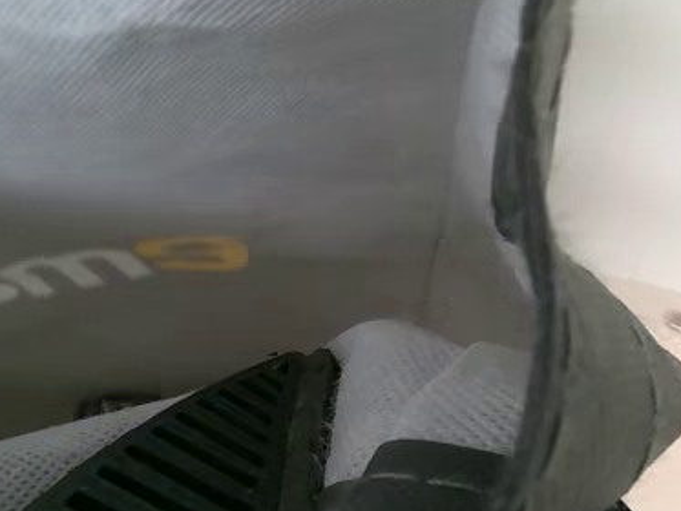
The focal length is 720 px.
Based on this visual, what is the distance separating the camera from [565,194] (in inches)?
15.43

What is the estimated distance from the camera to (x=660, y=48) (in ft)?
0.94

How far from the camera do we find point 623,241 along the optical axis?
1.362ft

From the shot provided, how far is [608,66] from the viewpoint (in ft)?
0.99

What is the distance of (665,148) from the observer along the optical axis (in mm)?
334

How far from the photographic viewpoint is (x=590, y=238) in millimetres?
422

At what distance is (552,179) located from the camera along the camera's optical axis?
0.38 meters

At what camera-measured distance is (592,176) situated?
0.37 metres

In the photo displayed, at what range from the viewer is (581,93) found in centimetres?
32.2

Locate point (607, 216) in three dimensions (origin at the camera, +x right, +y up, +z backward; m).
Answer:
(0.150, 0.022, -0.398)
